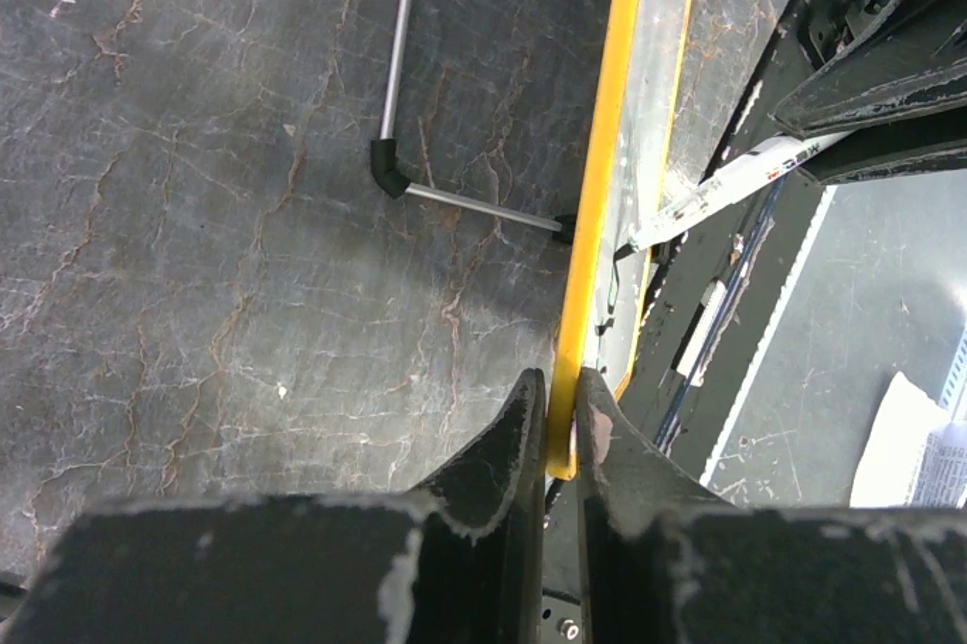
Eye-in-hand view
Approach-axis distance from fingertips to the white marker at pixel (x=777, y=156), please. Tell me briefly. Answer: The approach-axis offset between the TCP and the white marker at pixel (x=777, y=156) is 1.9 inches.
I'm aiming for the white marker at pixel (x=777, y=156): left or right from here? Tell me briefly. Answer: Horizontally, the white marker at pixel (x=777, y=156) is offset from the gripper to the right.
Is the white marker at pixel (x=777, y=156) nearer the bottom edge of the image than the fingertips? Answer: No.
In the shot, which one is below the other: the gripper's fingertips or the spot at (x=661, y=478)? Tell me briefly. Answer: The spot at (x=661, y=478) appears below the gripper's fingertips in the shot.
